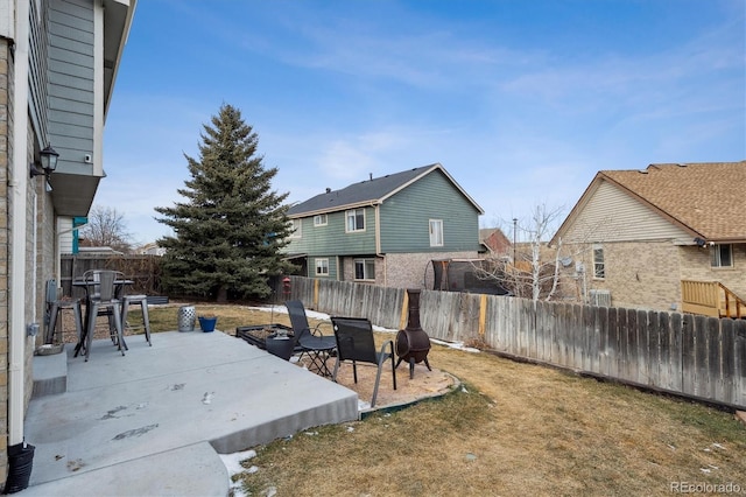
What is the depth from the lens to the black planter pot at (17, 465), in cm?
228.3
